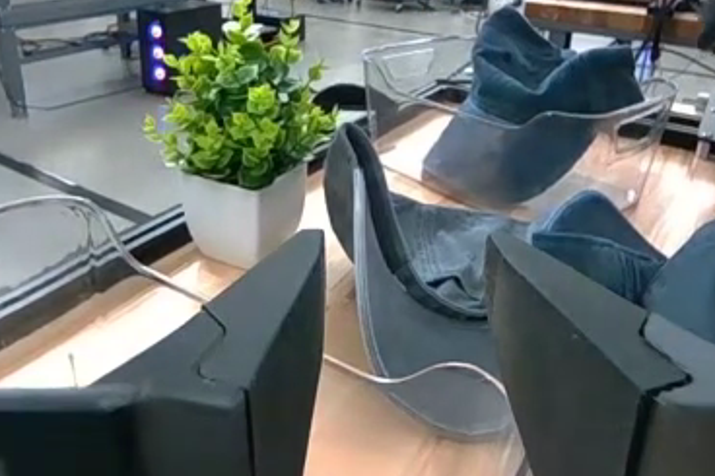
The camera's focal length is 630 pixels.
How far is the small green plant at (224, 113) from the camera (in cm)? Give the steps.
Real size ~ 11.4 cm
Edge pixels: (164, 159), (299, 58)
Size in the image = sqrt((299 - 164)**2 + (159 - 58)**2) = 169 px
Depth = focal length * real size / size in the image = 630 * 11.4 / 169 = 42.5 cm
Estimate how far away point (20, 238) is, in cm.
216.6
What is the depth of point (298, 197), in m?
0.456
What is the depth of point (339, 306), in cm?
41.6
